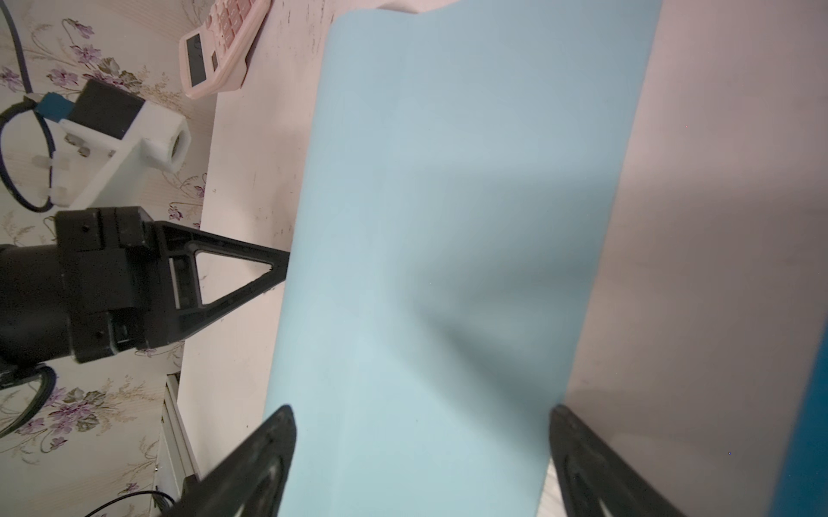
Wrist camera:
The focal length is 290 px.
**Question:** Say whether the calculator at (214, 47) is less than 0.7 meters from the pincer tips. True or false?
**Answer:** True.

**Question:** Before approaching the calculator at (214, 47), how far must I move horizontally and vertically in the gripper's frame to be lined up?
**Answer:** Left: 0.240 meters, then up: 0.141 meters.

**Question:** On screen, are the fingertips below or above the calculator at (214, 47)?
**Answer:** Below.

